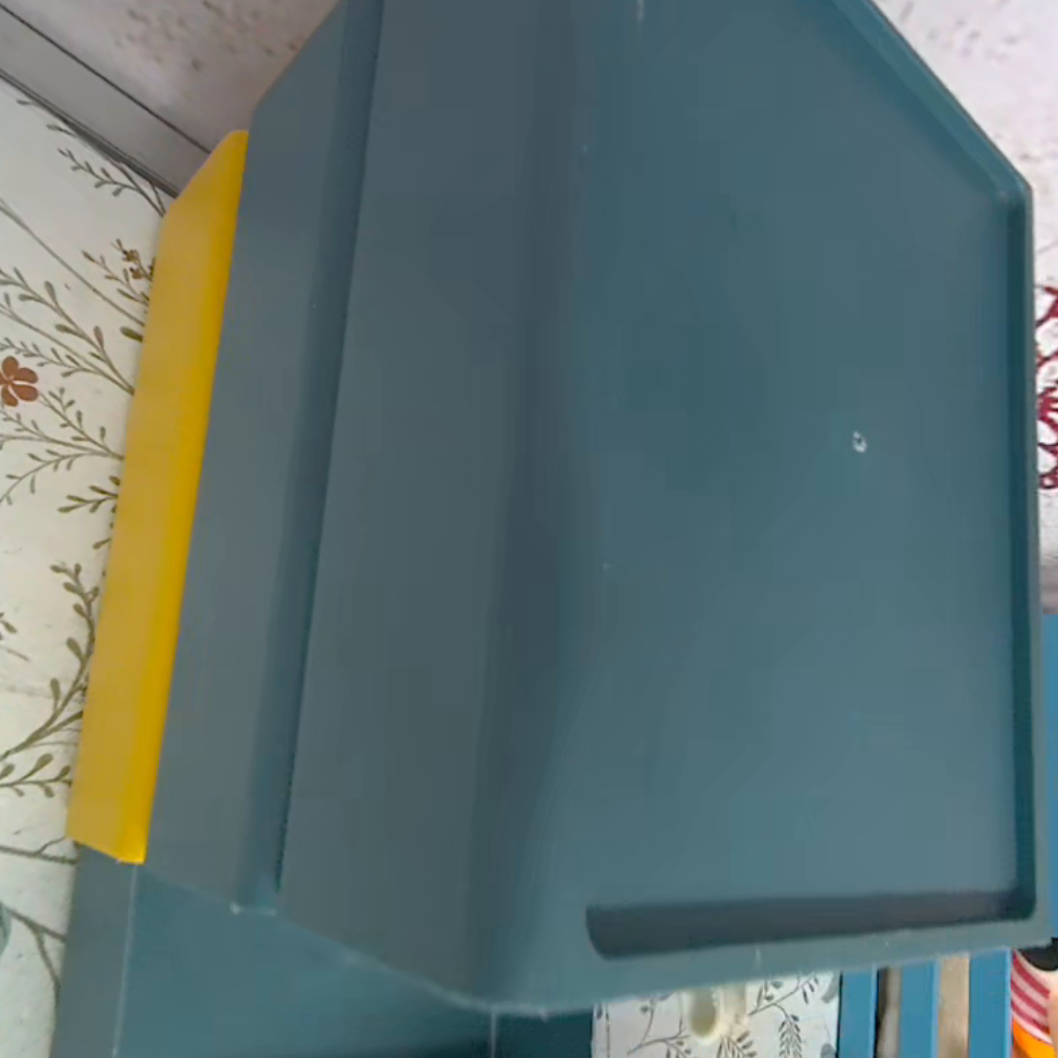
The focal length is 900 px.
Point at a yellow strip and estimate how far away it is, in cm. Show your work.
Location: (111, 791)
Opposite edges: (104, 853), (207, 160)
Size in the image = sqrt((207 - 104)^2 + (853 - 160)^2) = 701 px
Actual size: about 18.9 cm
Distance = focal length * actual size / size in the image = 900 * 18.9 / 701 = 24.3 cm
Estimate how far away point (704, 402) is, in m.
0.170
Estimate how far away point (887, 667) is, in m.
0.203
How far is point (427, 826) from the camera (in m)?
0.140
